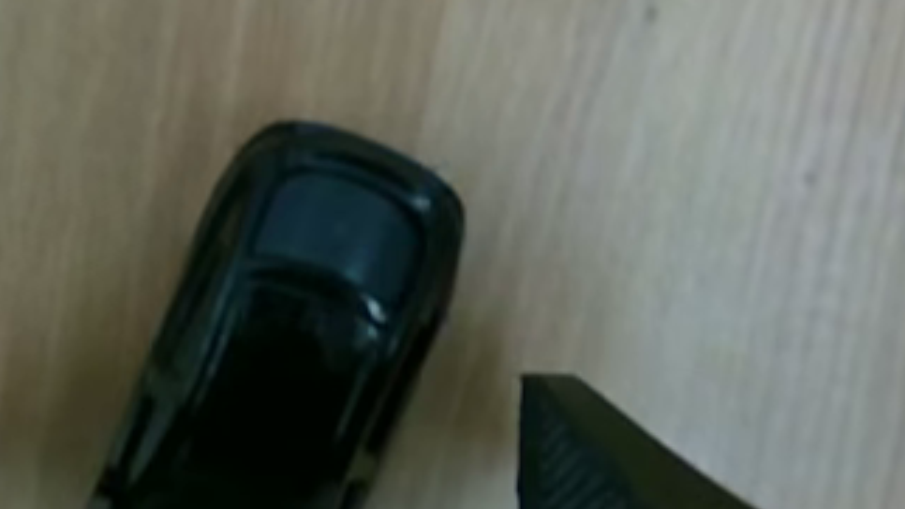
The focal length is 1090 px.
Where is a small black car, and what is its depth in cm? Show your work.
Position in the image: (265, 462)
Edge pixels: (140, 378), (375, 472)
Apparent size = √((375 − 140)² + (472 − 378)²) = 253 px
Actual size ≈ 2.7 cm
Distance from the camera = focal length × actual size / apparent size = 1090 × 2.7 / 253 = 11.6 cm
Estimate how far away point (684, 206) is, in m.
0.13
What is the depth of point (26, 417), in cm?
13.1
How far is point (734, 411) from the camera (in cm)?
13.3
